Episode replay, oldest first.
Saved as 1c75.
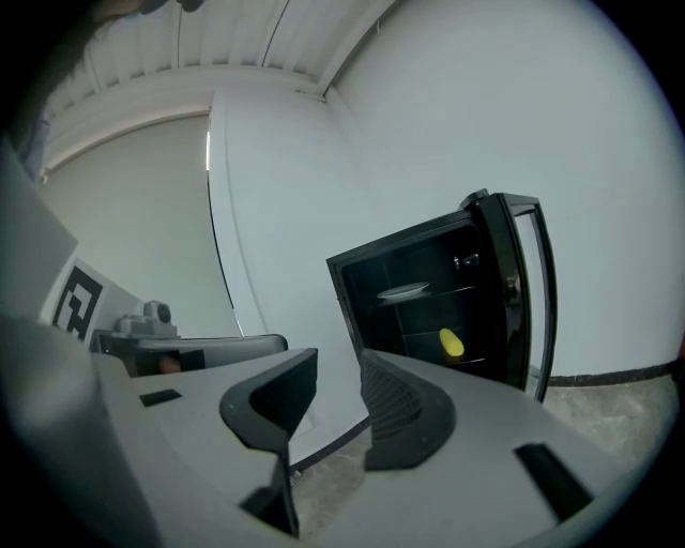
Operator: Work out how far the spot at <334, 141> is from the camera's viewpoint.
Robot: 109.4 centimetres.
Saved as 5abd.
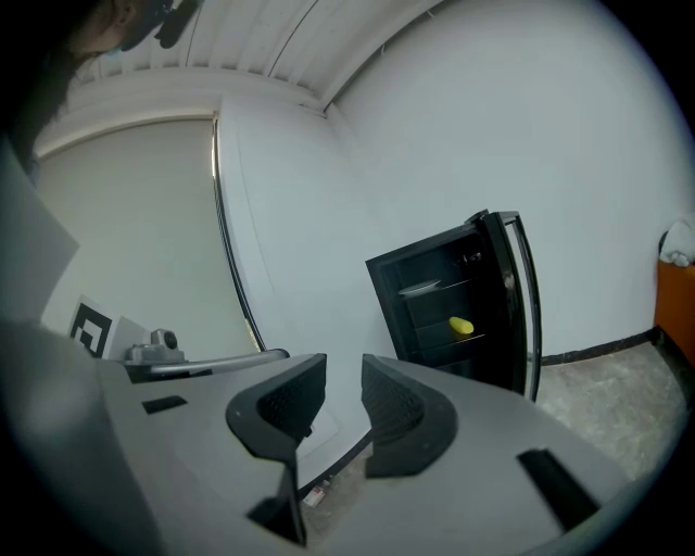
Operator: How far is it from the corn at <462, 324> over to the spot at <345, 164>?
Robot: 144.1 centimetres.
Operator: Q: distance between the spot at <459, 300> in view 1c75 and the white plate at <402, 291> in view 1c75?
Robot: 25.6 centimetres.
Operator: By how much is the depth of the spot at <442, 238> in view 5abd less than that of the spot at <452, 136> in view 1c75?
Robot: 18.1 centimetres.
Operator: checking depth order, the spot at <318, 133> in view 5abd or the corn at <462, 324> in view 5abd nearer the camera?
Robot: The corn at <462, 324> in view 5abd.
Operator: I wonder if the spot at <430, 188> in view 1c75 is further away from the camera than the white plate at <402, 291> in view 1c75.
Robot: Yep.
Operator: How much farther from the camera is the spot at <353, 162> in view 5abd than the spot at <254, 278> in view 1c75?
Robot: 58.9 centimetres.
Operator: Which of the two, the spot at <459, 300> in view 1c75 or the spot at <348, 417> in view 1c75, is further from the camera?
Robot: The spot at <348, 417> in view 1c75.
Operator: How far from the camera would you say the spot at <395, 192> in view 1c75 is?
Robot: 96.5 centimetres.
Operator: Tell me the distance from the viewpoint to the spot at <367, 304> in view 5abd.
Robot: 103.3 centimetres.
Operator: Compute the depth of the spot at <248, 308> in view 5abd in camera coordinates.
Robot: 74.2 centimetres.
